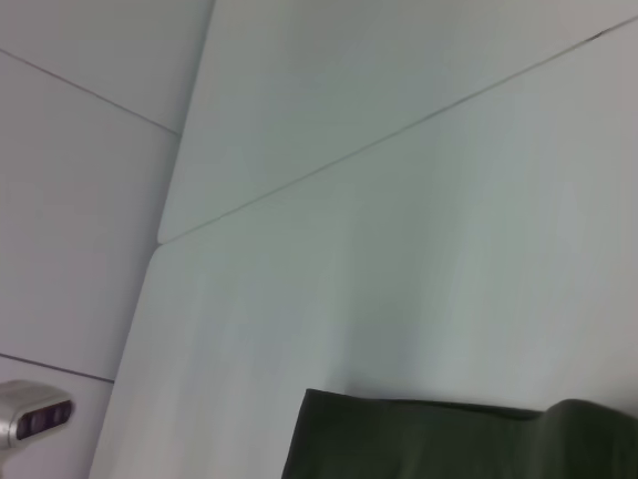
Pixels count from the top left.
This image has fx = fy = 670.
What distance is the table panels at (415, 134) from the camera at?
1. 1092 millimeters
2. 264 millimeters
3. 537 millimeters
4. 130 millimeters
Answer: 3
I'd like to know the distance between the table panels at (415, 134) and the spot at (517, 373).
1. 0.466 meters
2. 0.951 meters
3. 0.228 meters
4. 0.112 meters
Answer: 3
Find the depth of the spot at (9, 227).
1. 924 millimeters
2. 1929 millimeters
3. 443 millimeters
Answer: 1
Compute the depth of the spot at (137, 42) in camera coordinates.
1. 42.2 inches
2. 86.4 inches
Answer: 1
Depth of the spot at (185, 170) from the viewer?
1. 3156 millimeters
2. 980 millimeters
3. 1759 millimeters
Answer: 2
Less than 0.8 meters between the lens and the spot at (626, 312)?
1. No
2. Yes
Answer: 2
